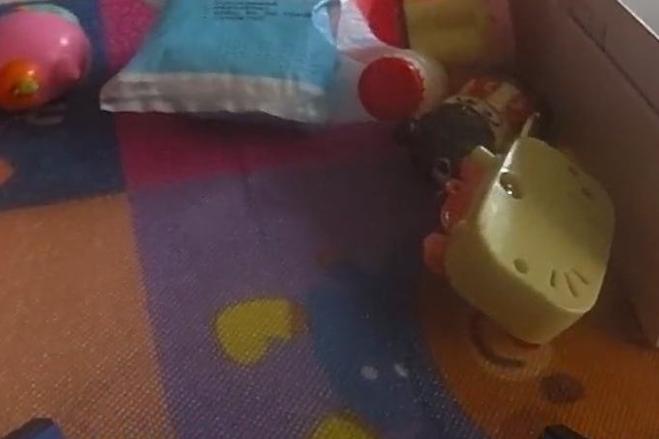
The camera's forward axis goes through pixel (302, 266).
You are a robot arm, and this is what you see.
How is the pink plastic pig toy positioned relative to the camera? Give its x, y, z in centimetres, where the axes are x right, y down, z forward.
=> (-9.8, -7.2, 24.9)
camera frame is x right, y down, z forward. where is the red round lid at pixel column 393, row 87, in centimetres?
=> (3.2, -5.5, 23.4)
